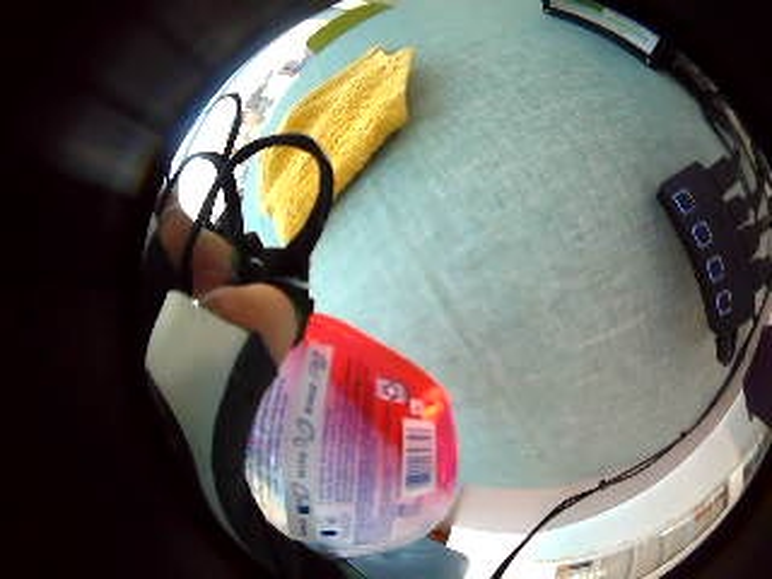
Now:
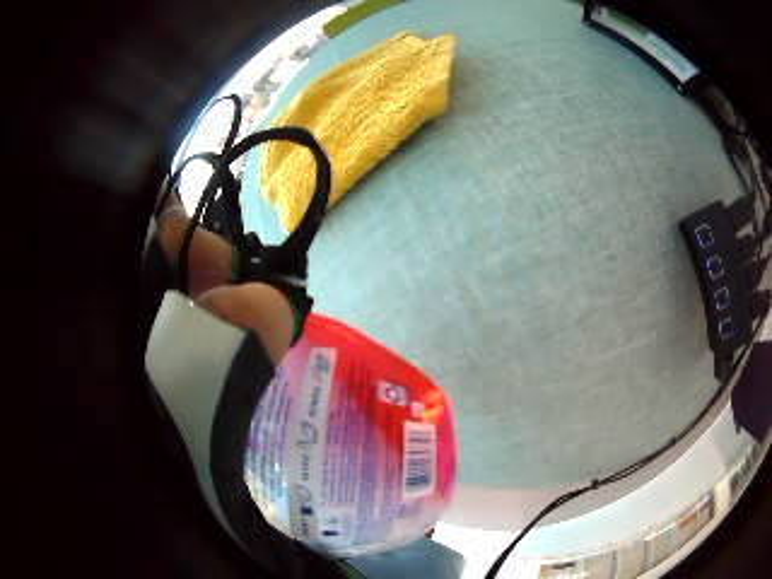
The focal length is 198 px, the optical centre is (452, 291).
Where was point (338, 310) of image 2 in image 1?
[332, 309]
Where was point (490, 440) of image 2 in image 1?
[481, 436]
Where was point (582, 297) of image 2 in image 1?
[553, 281]
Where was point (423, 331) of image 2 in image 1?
[404, 326]
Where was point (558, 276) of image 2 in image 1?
[524, 261]
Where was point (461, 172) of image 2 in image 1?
[425, 173]
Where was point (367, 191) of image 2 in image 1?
[348, 201]
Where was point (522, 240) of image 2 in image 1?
[484, 229]
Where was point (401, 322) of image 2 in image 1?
[385, 318]
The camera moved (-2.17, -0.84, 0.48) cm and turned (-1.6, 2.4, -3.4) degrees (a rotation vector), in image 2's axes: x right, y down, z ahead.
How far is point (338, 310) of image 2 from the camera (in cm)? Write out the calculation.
Match in image 1: (332, 309)
Lens distortion: too large to triangulate
Depth ≈ 16.1 cm
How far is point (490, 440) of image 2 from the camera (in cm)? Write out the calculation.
Match in image 1: (481, 436)
Lens distortion: too large to triangulate
Depth ≈ 14.1 cm
